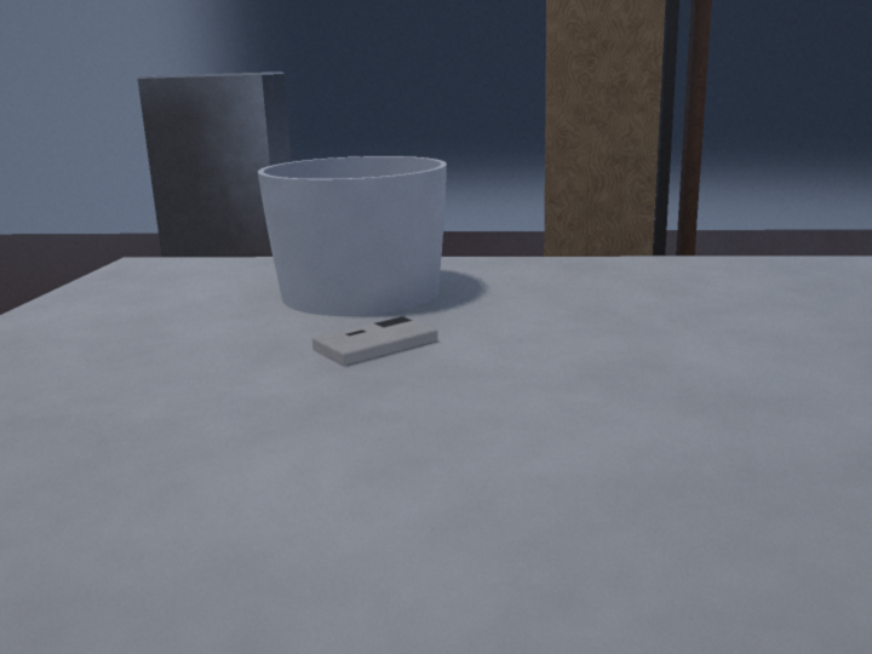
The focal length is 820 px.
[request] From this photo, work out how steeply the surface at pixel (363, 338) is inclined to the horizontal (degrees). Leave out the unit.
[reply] 0
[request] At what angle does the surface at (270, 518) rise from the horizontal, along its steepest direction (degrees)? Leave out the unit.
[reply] 0
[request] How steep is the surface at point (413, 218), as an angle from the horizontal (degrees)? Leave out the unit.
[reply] 85
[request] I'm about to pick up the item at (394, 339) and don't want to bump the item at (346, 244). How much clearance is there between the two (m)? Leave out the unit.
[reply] 0.035
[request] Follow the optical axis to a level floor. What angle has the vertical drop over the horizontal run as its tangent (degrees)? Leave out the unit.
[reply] 18
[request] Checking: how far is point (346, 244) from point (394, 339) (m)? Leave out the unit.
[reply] 0.089
